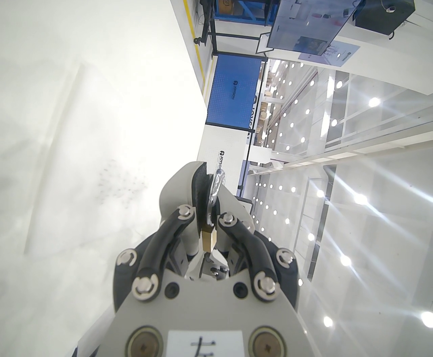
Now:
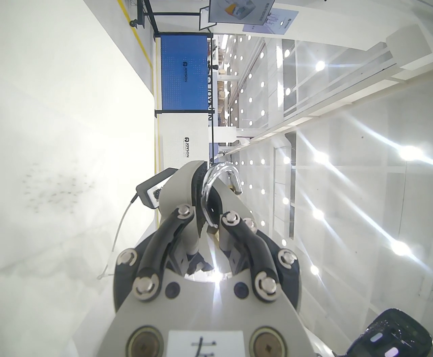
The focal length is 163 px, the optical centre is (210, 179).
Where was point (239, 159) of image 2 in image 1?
[268, 182]
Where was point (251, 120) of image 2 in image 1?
[289, 145]
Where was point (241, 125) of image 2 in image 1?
[277, 148]
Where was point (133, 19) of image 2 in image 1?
[198, 37]
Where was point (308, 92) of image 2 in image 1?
[356, 127]
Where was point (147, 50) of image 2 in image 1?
[203, 66]
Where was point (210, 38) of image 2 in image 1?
[264, 62]
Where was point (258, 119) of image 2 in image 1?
[297, 145]
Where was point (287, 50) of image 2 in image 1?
[340, 82]
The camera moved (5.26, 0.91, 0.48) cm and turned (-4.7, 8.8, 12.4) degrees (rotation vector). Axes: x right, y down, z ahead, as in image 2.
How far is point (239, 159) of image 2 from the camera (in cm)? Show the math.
In image 1: (268, 182)
Lens distortion: small
Corrected for the turn = (268, 182) rotated by (4.7, -8.8, -12.4) degrees = (239, 159)
Shift in x = 239 - 239 = 0 px, too small to triangulate
Estimated depth ≈ 728.6 cm
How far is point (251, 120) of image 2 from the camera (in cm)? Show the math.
In image 1: (289, 145)
Lens distortion: small
Corrected for the turn = (289, 145) rotated by (4.7, -8.8, -12.4) degrees = (252, 120)
Shift in x = 252 - 251 = 1 px, too small to triangulate
Estimated depth ≈ 614.1 cm
